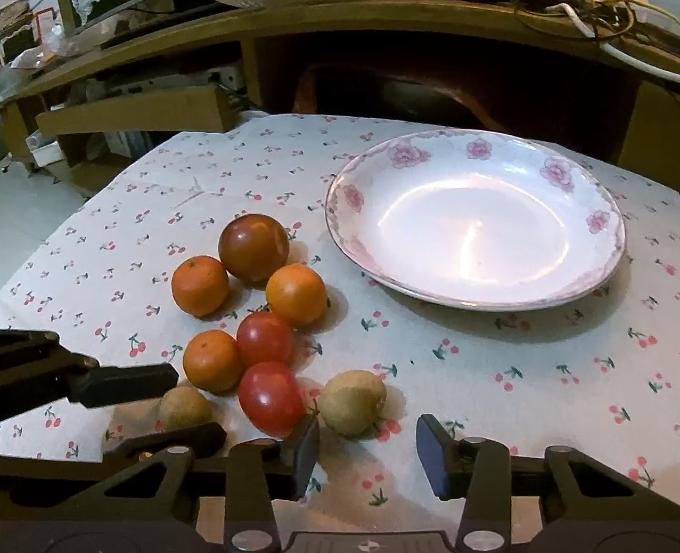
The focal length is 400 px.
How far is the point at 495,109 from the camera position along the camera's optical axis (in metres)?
0.37

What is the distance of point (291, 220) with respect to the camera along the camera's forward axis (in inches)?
11.03

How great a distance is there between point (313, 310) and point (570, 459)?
0.15 m

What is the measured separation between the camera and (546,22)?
246mm

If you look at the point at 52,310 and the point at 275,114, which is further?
the point at 275,114

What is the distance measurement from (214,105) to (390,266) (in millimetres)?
320

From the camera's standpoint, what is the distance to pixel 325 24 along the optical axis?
335 mm

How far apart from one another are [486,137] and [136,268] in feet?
0.93

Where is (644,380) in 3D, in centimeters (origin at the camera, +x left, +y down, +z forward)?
(-15.5, 4.8, 15.2)

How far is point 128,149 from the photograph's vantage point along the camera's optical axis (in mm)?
760

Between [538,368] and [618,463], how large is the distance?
62 millimetres

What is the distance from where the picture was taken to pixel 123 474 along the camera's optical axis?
6.9 cm

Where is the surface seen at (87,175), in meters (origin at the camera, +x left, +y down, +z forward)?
(0.600, -0.259, 0.781)

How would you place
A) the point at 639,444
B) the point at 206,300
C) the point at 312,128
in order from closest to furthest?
the point at 639,444
the point at 206,300
the point at 312,128

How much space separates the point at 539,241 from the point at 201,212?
25.3 cm

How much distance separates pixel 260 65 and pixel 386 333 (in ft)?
1.22

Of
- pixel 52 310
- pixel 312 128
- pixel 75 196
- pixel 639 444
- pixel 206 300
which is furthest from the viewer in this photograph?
pixel 75 196

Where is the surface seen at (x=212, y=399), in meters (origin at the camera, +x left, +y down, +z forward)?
(0.066, 0.060, 0.186)

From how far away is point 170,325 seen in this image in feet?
0.74

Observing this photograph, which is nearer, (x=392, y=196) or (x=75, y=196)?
(x=392, y=196)

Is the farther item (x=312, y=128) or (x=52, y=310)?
(x=312, y=128)

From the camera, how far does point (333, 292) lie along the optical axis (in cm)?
22.5

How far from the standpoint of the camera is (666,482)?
0.11 m
